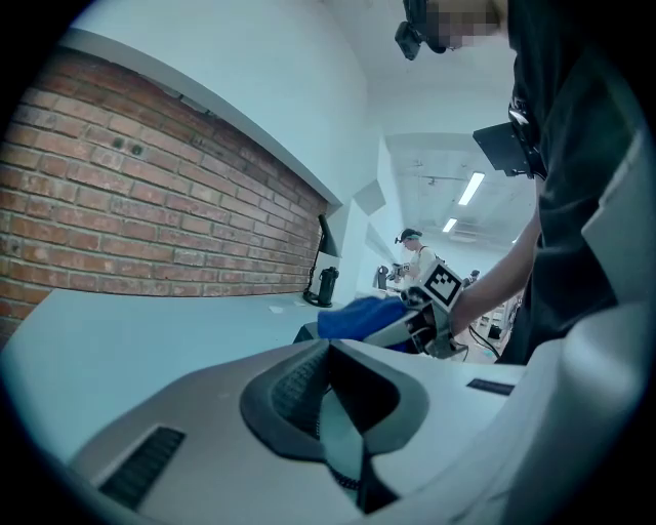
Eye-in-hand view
| cloth position in the image | 359,316 |
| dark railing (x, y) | No dark railing visible. |
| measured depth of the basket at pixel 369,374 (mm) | Not in view. |
| the point at 452,155 range from camera (mm) | 1975 |
| distance camera to the point at 359,148 (mm) | 1088 |
